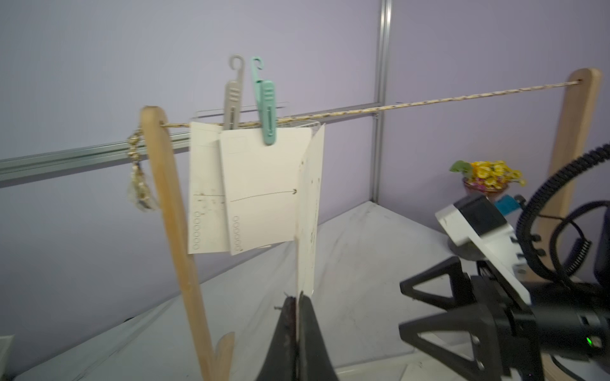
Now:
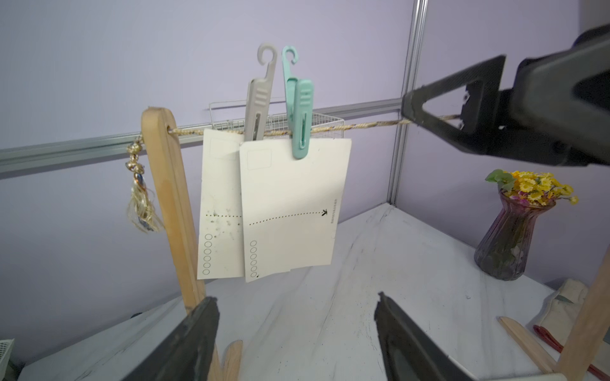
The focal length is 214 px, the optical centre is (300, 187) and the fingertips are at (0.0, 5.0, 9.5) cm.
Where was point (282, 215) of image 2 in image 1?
[259, 194]
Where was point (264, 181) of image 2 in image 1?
[241, 164]
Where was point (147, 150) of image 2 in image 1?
[145, 141]
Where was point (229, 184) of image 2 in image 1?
[212, 167]
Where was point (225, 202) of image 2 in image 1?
[210, 183]
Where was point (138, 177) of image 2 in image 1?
[136, 164]
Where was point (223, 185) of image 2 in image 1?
[208, 168]
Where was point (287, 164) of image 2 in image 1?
[260, 150]
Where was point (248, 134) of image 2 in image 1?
[226, 125]
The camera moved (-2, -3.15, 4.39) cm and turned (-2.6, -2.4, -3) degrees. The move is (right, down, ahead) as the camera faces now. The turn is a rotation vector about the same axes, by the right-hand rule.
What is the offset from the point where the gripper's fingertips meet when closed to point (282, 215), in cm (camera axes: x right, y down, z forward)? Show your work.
Same point in image 1: (259, 194)
Lens distortion: small
Without the rotation = (259, 194) rotated by (2.6, 2.4, 3) degrees = (268, 182)
Shift in y = 182 - 215 = -33 px
Pixels from centre = 182 - 187 = -5 px
Depth = (focal length · move down - pixels from centre · move ahead) / shift = (214 · (-3.15) - (-5) · 4.39) / (-33) = (-674.1 - (-21.95)) / (-33) = -652.15 / (-33) = 19.8 cm
Right of the camera ≈ -1.6 cm
Down from the camera ≈ 2.4 cm
From the fingertips = (right, down, depth) - fingertips = (-1.6, 2.4, 19.8) - (0.0, 5.0, 9.5) = (-1.6, -2.6, 10.3) cm
Would closing now pinch that exact spot? no
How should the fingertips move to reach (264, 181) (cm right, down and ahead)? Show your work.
Same point in image 1: (241, 164)
Lens distortion: small
Without the rotation = (241, 164) rotated by (2.6, 2.4, 3) degrees = (252, 152)
Shift in y = 152 - 181 = -29 px
Pixels from centre = 152 - 187 = -35 px
Depth = (focal length · move down - pixels from centre · move ahead) / shift = (214 · (-3.15) - (-35) · 4.39) / (-29) = (-674.1 - (-153.65)) / (-29) = -520.45 / (-29) = 17.9 cm
Right of the camera = (x - centre x) · depth / focal length = (264 - 300) · 17.9 / 214 = -3.0 cm
Down from the camera = (y - centre y) · depth / focal length = (181 - 187) · 17.9 / 214 = -0.5 cm
From the fingertips = (right, down, depth) - fingertips = (-3.0, -0.5, 17.9) - (0.0, 5.0, 9.5) = (-3.0, -5.5, 8.4) cm
Would closing now pinch that exact spot? no
